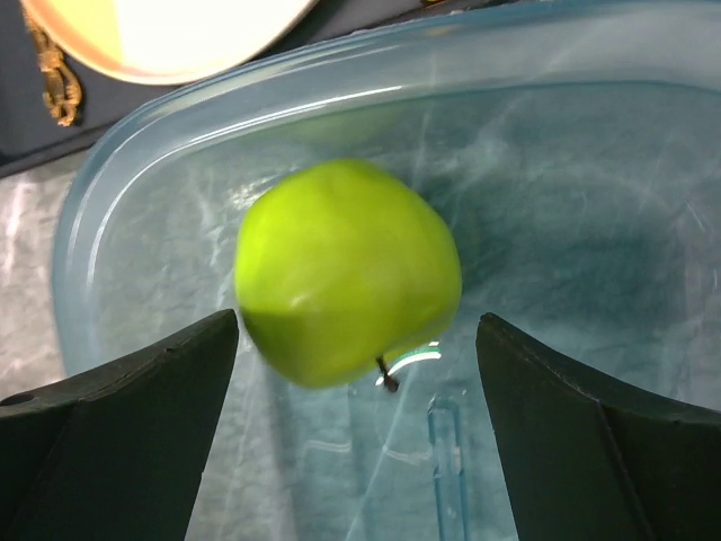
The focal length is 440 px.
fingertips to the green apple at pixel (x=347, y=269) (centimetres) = 2.8
